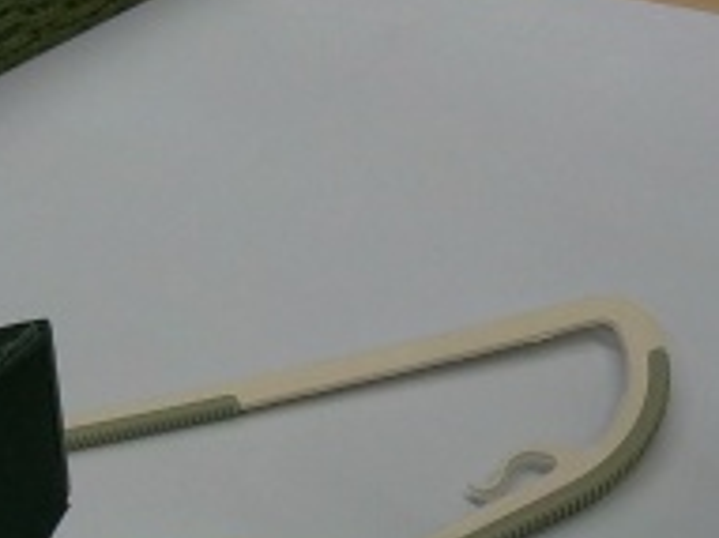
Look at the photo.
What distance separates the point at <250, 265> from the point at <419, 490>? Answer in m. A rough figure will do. 0.12 m
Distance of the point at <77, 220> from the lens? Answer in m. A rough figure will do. 0.35 m
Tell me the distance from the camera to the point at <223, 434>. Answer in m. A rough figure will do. 0.25 m
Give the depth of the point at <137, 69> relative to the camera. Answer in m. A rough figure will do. 0.45 m
